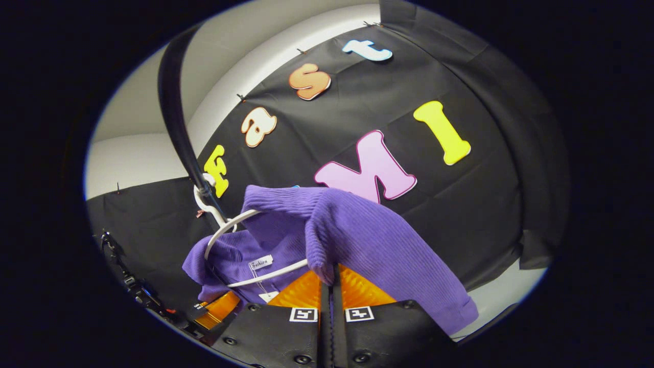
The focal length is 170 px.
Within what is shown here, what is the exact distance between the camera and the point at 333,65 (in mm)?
659

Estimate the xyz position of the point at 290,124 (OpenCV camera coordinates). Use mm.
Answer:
(-184, -358, 742)

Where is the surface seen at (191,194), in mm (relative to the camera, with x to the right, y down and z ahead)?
(-1096, 57, 982)

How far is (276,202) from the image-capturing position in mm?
144

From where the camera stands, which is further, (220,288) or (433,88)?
(433,88)

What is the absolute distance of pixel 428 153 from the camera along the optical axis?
552 mm

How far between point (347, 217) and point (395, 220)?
43 millimetres

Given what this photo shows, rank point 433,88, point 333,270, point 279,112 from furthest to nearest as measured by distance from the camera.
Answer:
point 279,112
point 433,88
point 333,270

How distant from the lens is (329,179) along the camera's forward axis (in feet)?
2.276

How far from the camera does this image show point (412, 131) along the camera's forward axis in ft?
1.854

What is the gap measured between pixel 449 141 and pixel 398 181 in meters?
0.304

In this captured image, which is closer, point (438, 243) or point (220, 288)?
point (220, 288)

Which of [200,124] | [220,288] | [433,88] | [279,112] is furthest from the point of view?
[200,124]

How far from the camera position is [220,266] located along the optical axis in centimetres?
18.9

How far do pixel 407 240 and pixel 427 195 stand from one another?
553mm

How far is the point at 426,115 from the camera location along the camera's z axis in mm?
531

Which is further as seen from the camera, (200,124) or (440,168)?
(200,124)

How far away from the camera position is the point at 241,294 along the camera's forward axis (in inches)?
6.95

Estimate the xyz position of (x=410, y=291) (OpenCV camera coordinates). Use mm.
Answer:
(76, 108, 110)

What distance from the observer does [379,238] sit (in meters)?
0.128

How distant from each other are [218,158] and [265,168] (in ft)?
1.479

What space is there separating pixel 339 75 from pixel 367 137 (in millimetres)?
437

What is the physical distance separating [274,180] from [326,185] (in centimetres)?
28.4
